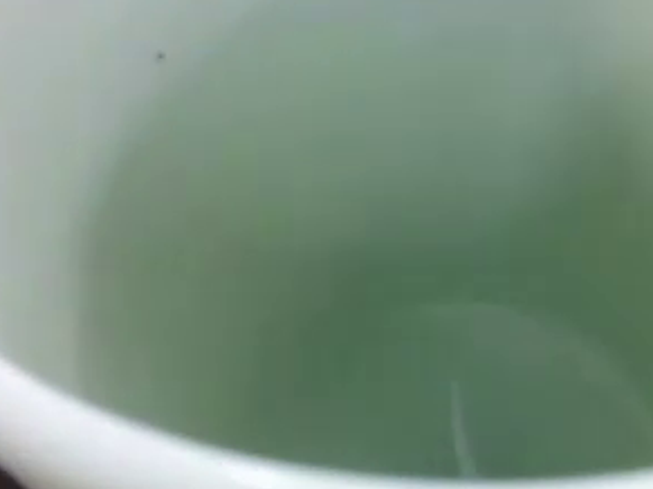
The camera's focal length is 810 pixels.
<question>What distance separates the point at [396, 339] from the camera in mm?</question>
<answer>Approximately 151 mm</answer>
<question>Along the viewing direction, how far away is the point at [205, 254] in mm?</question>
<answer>Approximately 126 mm</answer>
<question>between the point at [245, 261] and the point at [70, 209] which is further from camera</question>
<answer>The point at [245, 261]</answer>
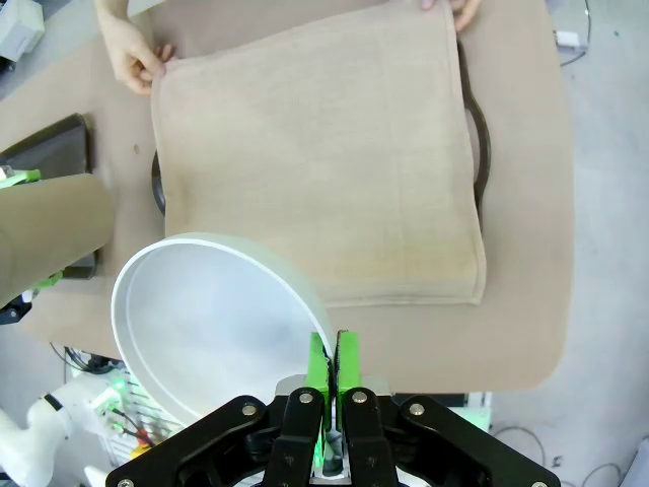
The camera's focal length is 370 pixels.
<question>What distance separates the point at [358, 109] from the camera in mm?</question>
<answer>Approximately 400 mm</answer>
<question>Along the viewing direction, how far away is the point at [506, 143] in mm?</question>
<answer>Approximately 372 mm</answer>
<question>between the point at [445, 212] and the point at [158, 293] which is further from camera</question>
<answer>The point at [445, 212]</answer>
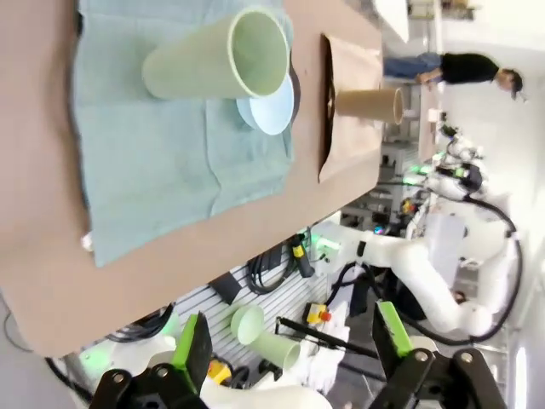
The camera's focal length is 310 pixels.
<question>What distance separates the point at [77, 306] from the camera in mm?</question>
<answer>Approximately 307 mm</answer>
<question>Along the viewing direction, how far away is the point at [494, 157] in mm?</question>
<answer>Approximately 3432 mm</answer>
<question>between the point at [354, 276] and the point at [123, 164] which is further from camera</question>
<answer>The point at [354, 276]</answer>
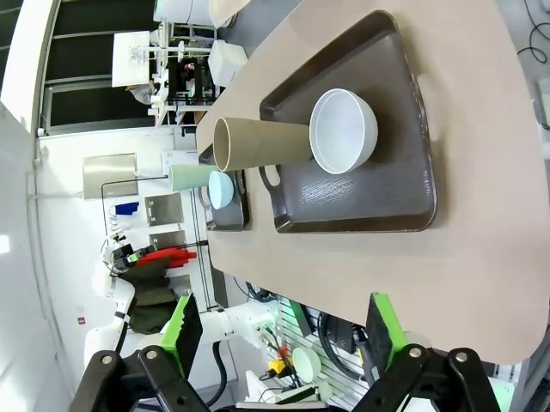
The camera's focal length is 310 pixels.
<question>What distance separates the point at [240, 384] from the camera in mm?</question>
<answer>Approximately 4136 mm</answer>
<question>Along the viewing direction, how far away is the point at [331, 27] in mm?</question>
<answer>Approximately 447 mm</answer>
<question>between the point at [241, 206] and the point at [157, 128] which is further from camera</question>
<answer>The point at [157, 128]</answer>
